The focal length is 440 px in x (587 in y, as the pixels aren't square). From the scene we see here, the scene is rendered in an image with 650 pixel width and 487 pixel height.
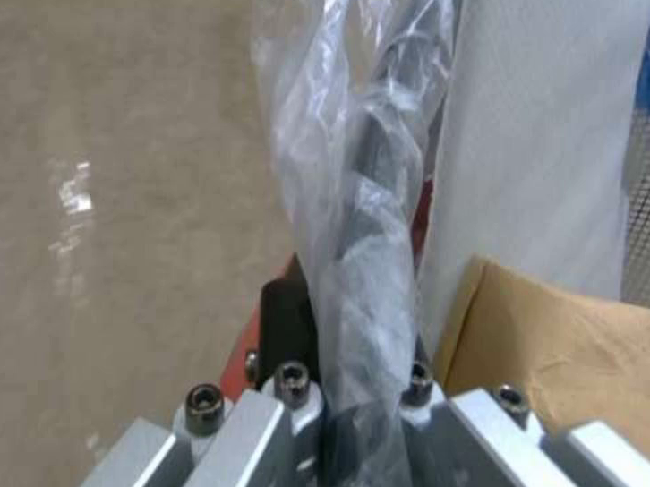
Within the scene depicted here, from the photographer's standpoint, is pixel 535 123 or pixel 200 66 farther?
pixel 200 66

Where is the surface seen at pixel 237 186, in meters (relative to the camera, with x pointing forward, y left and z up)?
(0.549, 0.111, 0.053)

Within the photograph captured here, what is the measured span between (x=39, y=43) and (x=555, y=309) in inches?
24.64

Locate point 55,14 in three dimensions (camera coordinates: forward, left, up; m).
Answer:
(0.557, 0.356, 0.227)

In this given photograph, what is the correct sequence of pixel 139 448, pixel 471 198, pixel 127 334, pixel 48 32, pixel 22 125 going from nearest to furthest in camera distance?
1. pixel 139 448
2. pixel 471 198
3. pixel 127 334
4. pixel 22 125
5. pixel 48 32

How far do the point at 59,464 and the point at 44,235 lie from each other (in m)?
0.181

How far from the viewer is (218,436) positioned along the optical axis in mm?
76

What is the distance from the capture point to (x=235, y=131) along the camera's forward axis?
58.2cm

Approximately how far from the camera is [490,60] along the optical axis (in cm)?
10.2

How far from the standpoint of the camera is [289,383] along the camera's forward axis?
0.308 feet

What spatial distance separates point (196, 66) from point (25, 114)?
21.9 centimetres

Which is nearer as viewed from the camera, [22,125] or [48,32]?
[22,125]

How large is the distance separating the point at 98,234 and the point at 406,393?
1.480 ft

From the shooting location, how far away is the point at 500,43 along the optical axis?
10.3 centimetres

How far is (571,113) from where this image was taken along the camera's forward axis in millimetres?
120

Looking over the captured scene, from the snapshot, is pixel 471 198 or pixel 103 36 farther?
pixel 103 36

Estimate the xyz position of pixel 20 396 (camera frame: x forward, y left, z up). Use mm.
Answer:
(374, 281, -105)

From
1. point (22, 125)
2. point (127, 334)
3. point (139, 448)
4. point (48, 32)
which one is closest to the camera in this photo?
point (139, 448)

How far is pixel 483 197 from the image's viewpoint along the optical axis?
4.41 inches

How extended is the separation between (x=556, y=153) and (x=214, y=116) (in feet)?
1.685

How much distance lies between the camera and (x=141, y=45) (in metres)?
0.585

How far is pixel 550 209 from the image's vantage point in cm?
12.6

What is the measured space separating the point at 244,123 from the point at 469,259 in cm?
51.3
